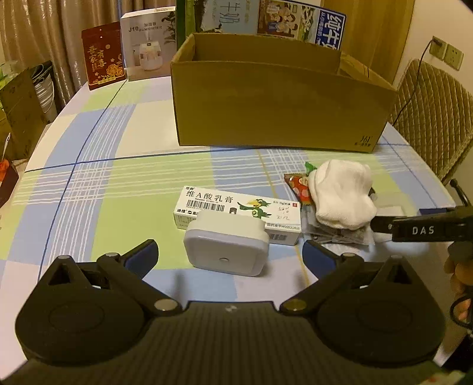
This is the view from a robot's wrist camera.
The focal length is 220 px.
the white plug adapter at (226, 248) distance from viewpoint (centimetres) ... 16
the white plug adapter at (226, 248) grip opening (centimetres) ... 6
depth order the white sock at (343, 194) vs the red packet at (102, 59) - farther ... red packet
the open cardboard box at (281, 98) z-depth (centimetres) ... 26
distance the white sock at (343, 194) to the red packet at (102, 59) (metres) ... 0.59
